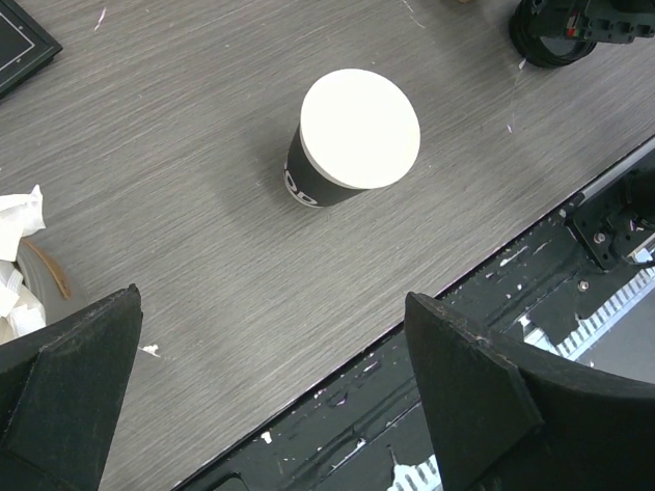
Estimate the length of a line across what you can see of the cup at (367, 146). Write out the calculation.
True size ≈ 8.6 cm
Opposite edges: (298, 126), (414, 161)
Apparent size = √((414 − 298)² + (161 − 126)²) = 121 px
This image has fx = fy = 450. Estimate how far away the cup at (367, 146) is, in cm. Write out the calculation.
Distance from the camera = focal length × true size / apparent size = 450 × 8.6 / 121 = 32.0 cm
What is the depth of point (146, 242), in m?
0.37
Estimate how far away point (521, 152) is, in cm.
47.6
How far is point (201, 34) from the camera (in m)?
0.42
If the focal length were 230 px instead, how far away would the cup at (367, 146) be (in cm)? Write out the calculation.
Distance from the camera = focal length × true size / apparent size = 230 × 8.6 / 121 = 16.3 cm
